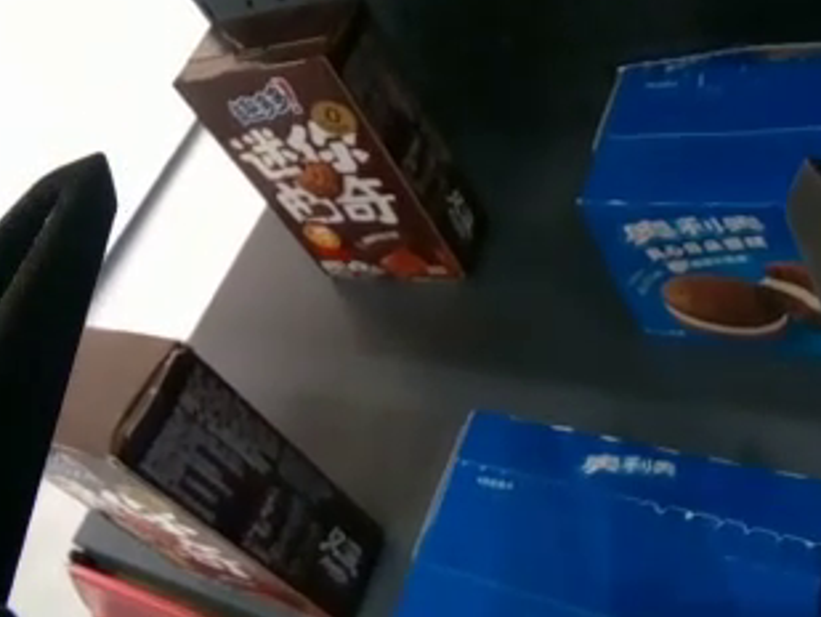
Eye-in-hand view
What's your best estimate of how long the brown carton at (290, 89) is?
That's around 6 in.
